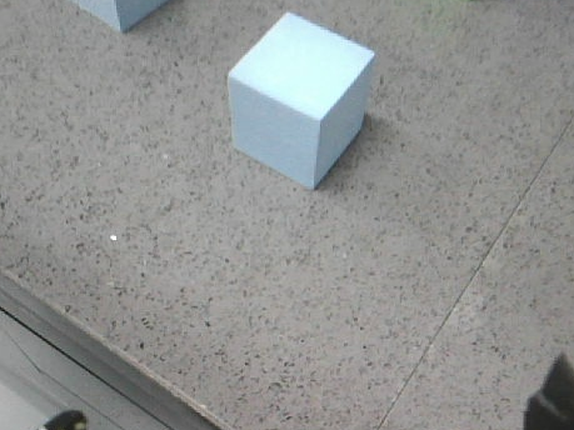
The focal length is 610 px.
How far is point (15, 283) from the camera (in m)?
0.330
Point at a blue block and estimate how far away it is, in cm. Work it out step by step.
Position in the image: (298, 90)
Edge pixels: (261, 160), (332, 32)
Apparent size = sqrt((332 - 261)^2 + (160 - 32)^2) = 146 px
Physical size: about 8.1 cm
Depth = focal length * physical size / apparent size = 610 * 8.1 / 146 = 33.8 cm
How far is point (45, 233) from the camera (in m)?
0.343
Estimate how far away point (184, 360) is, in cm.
31.2
